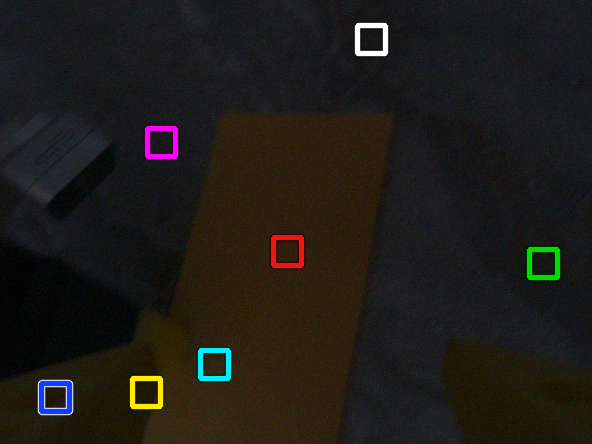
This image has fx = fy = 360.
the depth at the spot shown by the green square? The camera is 143 mm from the spot shown by the green square.
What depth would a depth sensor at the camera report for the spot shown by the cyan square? Looks like 192 mm.
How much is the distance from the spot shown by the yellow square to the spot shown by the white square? About 184 mm.
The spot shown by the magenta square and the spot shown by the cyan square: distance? That's roughly 139 mm.
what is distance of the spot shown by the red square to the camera The depth is 186 mm.
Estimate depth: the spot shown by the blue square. Looks like 72 mm.
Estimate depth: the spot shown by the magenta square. It's 230 mm away.
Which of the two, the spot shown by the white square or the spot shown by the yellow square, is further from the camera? The spot shown by the white square is the farther one.
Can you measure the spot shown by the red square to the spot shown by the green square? Straight line: 112 mm.
